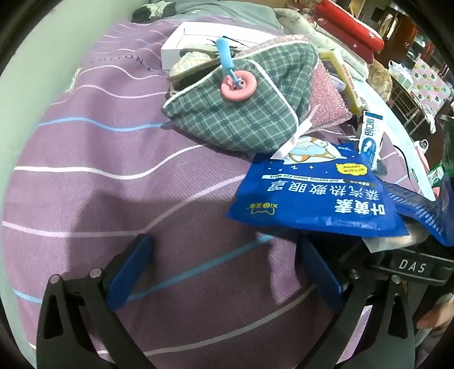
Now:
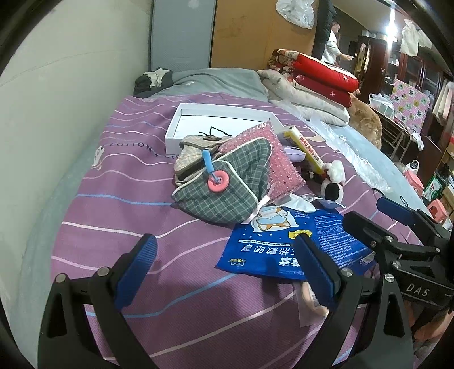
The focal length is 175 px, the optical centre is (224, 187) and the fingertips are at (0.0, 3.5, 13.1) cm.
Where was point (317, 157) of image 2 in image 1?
[357, 94]
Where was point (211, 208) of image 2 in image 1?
[223, 125]
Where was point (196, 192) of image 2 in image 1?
[200, 101]
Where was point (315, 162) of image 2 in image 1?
[354, 98]
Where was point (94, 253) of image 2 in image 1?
[48, 211]
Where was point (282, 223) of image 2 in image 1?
[323, 155]
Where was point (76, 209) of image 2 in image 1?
[32, 145]
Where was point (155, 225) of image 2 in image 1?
[136, 158]
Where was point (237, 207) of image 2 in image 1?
[268, 127]
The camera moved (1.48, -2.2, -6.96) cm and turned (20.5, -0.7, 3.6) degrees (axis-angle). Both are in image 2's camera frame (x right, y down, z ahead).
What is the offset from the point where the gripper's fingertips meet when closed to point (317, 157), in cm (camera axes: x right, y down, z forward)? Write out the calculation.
Same point in image 1: (357, 94)
Lens distortion: too large to triangulate
Estimated depth ≈ 25.6 cm
Right of the camera ≈ 15.3 cm
Down from the camera ≈ -4.9 cm
Offset = (right, down, depth) - fingertips = (15.3, -4.9, 25.6) - (0.0, 3.5, 13.1) = (15.3, -8.4, 12.5) cm
Is that point where the fingertips would close? no
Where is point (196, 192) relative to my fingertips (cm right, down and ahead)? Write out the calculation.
Same point in image 1: (200, 101)
Lens distortion: too large to triangulate
Estimated depth ≈ 19.8 cm
Right of the camera = (x - centre x) · depth / focal length = (196 - 224) · 19.8 / 175 = -3.2 cm
Down from the camera = (y - centre y) · depth / focal length = (192 - 187) · 19.8 / 175 = 0.6 cm
Offset = (right, down, depth) - fingertips = (-3.2, 0.6, 19.8) - (0.0, 3.5, 13.1) = (-3.2, -2.9, 6.7) cm
Is that point where the fingertips would close? no
